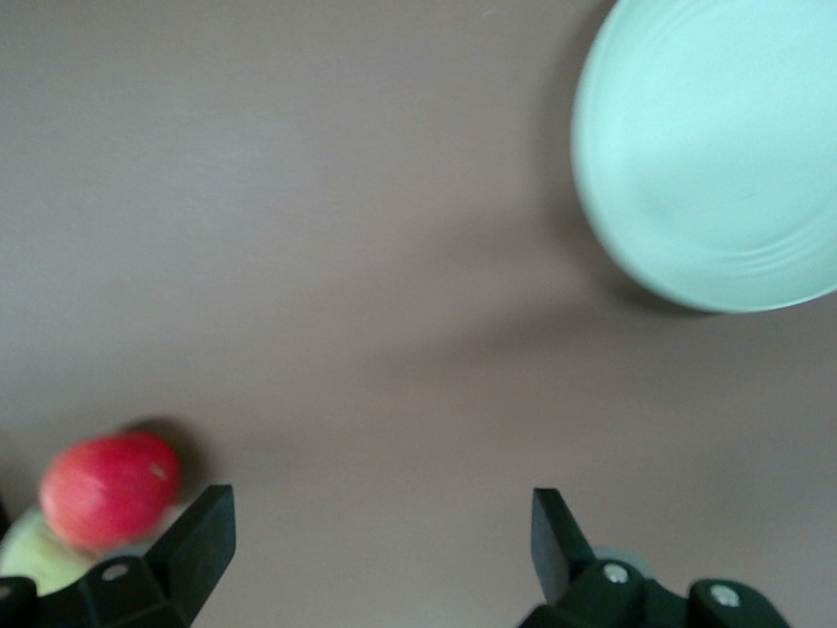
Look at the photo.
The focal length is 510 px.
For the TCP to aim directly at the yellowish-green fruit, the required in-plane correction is 24.1 cm to the left and 11.3 cm down.
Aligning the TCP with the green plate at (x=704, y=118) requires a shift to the right.
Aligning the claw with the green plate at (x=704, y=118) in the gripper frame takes 18.5 cm to the right and 16.3 cm up.
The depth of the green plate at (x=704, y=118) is 30.6 cm.
